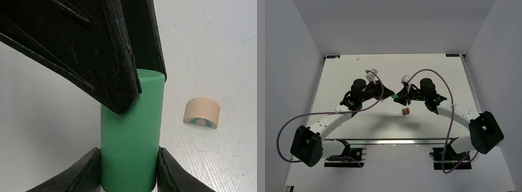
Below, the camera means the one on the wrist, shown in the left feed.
* **the tan half-round block at [201, 114] distance from lens:** 13 inches
* **L/R offset to the tan half-round block at [201, 114]:** right: 3 inches
* **fingertips → the green cylinder at [129, 136]:** 1 inch
